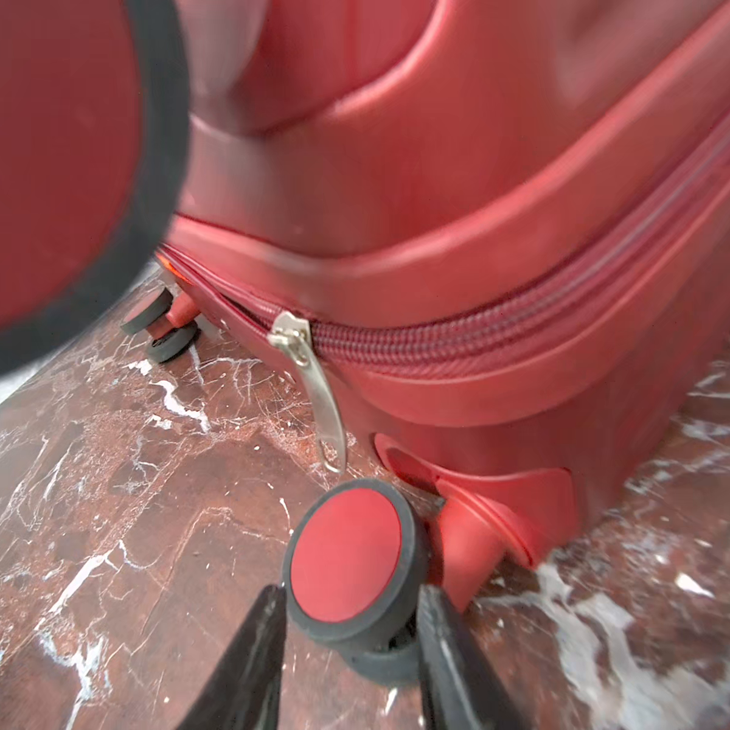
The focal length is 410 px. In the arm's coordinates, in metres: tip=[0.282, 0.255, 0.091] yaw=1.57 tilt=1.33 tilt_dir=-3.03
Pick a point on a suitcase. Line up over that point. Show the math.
Suitcase: pixel (485, 226)
Spot straight below the gripper: (351, 602)
Offset right in the picture ≈ 0.049 m
Offset up in the picture ≈ 0.027 m
Picture right, in the arm's axes = (cos(yaw), sin(yaw)) = (cos(1.57), sin(1.57)) = (0.001, 1.000)
Picture up, in the arm's axes = (-sin(yaw), cos(yaw)) = (-1.000, 0.001)
Move = offset right × picture right + offset up × picture up = 0.049 × (0.001, 1.000) + 0.027 × (-1.000, 0.001) = (-0.027, 0.049) m
New position = tip + move = (0.282, 0.255) + (-0.027, 0.049) = (0.255, 0.304) m
Distance to move = √((-0.027)² + 0.049²) = 0.056 m
Already lined up (within 0.02 m)? 0.056 ≥ 0.02, so no
